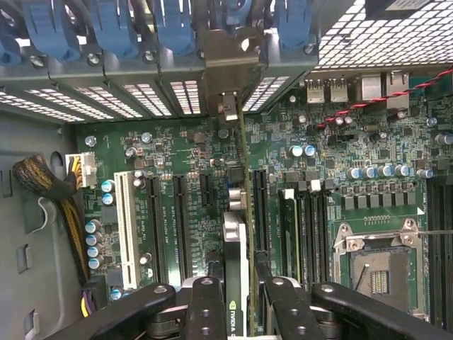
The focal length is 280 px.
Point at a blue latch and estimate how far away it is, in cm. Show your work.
Location: (113, 25)
Edge pixels: (96, 32), (132, 24)
Size in the image = sqrt((132 - 96)^2 + (32 - 24)^2) = 37 px
Physical size: about 1.2 cm
Depth = focal length * physical size / size in the image = 280 * 1.2 / 37 = 9.1 cm
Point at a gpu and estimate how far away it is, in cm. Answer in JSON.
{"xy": [238, 277], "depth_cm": 13.3}
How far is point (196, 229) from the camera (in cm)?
21.6
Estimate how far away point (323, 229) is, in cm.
22.0
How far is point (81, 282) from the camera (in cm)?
20.8
